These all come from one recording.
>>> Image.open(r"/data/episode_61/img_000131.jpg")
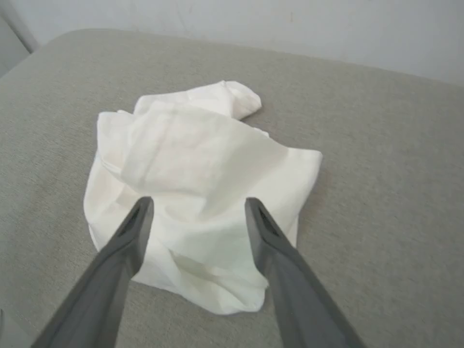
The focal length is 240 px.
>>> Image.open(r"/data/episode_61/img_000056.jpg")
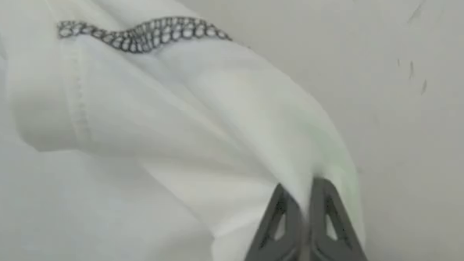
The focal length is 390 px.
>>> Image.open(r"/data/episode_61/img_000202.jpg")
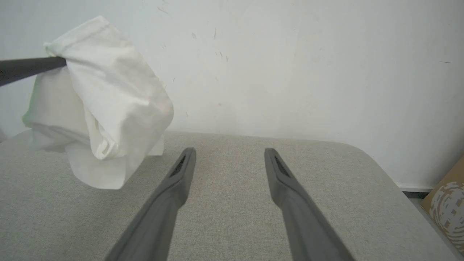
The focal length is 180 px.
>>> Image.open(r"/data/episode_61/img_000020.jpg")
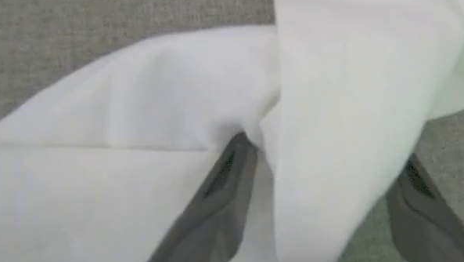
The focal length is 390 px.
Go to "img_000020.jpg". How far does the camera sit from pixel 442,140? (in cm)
12.4 centimeters from the camera.
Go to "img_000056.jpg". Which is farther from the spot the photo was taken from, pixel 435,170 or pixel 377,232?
Pixel 377,232 is further.
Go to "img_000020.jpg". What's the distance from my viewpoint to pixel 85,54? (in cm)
About 12.7 centimeters.
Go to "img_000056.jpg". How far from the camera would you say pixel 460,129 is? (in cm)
Looks like 35.1 centimeters.
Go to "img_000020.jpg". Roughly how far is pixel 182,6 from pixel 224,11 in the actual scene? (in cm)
approx 1.4 centimeters
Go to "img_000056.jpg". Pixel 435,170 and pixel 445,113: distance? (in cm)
About 8.3 centimeters, straight-line.
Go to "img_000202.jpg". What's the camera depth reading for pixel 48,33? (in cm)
That's 54.5 centimeters.
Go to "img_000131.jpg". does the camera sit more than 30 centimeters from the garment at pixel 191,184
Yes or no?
no
